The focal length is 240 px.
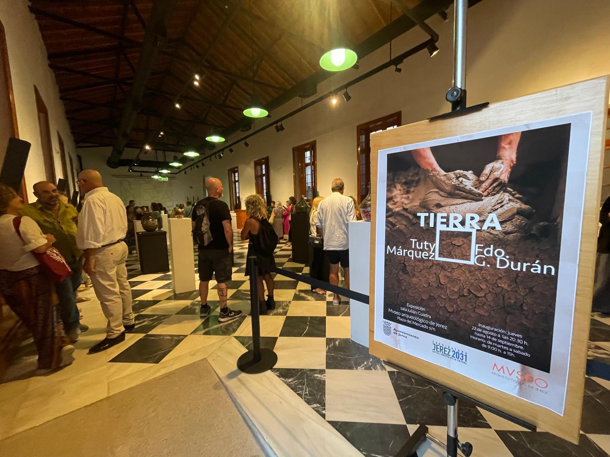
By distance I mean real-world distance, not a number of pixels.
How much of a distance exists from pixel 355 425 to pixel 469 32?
251 inches

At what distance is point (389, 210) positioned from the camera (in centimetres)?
84

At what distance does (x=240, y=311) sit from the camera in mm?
2902

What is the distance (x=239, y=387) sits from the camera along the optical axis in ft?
5.58

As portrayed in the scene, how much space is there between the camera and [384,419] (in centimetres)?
142

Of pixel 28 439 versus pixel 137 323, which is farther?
pixel 137 323

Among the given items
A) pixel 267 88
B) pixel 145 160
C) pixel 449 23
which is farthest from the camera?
pixel 145 160

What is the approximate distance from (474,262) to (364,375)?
1.48 meters

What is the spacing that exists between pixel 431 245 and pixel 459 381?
415mm

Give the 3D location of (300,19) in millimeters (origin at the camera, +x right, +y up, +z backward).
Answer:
(-83, 4335, -5059)

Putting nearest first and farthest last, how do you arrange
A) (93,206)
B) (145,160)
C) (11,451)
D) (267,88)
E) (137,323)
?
(11,451) → (93,206) → (137,323) → (267,88) → (145,160)

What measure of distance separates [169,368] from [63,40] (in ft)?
24.4

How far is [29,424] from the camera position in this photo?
1.47 meters

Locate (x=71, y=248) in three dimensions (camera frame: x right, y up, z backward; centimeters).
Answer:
(-235, -20, -246)

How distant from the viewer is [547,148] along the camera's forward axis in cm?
57

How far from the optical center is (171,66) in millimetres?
8703

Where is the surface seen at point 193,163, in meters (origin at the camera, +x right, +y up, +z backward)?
(-7.96, 4.62, -17.36)

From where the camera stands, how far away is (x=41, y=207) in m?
2.30

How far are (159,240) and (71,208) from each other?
90.6 inches

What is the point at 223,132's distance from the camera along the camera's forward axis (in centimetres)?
1106

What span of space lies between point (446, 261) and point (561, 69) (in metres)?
5.01

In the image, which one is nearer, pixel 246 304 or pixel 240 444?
pixel 240 444

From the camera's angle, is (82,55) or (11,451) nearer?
(11,451)
